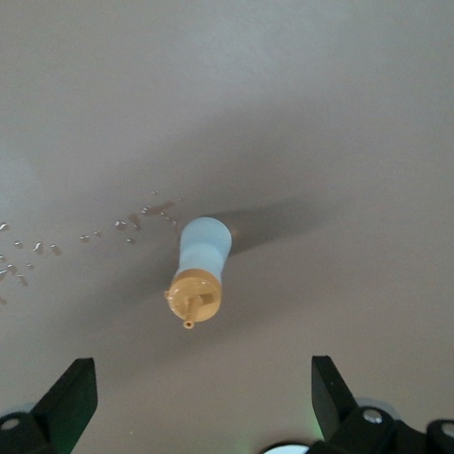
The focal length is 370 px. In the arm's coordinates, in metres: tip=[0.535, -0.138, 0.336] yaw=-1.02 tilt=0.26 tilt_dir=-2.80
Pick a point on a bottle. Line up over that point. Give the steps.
Bottle: pixel (194, 292)
Spot straight below the gripper: (232, 179)
Error right in the image ≈ -0.032 m
Error up in the image ≈ -0.075 m
Image right, in the arm's axes = (cos(yaw), sin(yaw)) = (cos(-1.02), sin(-1.02)) = (0.523, -0.852)
Image up, in the arm's axes = (-sin(yaw), cos(yaw)) = (0.852, 0.523)
Move = error right × image right + error up × image up = -0.032 × (0.523, -0.852) + (-0.075) × (0.852, 0.523) = (-0.081, -0.012) m
Target = tip + move = (0.535, -0.138) + (-0.081, -0.012) = (0.454, -0.150) m
Length of the move = √((-0.081)² + (-0.012)²) = 0.082 m
Lined up already (within 0.02 m)? 0.082 ≥ 0.02, so no
